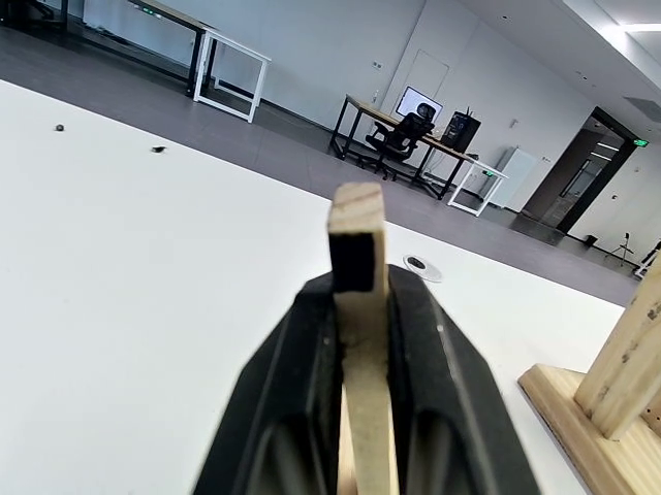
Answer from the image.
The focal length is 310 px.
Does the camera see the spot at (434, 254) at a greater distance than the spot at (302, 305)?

Yes.

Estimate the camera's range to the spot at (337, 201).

Approximately 8 cm.

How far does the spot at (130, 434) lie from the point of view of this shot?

Approximately 16 cm.

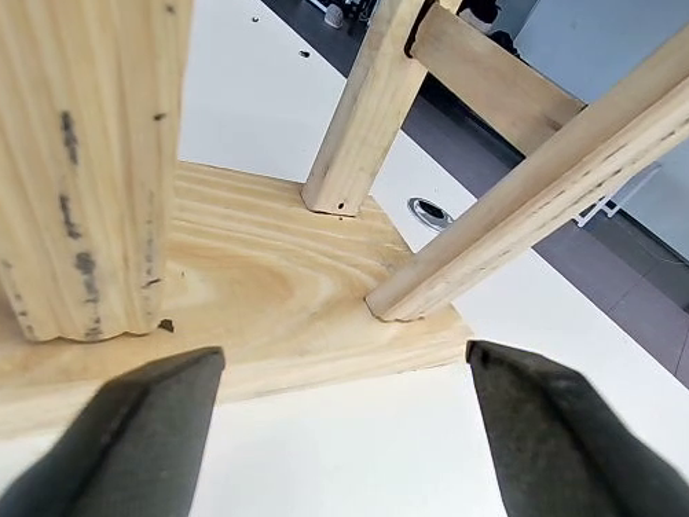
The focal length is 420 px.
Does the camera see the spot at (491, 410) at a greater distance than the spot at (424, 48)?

No.

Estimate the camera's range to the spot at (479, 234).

Approximately 17 cm.

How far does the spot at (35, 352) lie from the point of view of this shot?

Approximately 13 cm.

